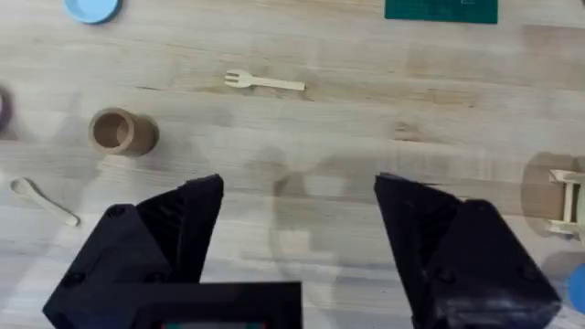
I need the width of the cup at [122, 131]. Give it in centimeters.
5.5
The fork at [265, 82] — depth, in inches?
18.6
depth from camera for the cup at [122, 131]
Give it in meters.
0.443
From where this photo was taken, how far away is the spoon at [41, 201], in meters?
0.462
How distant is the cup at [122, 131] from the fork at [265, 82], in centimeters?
20.1
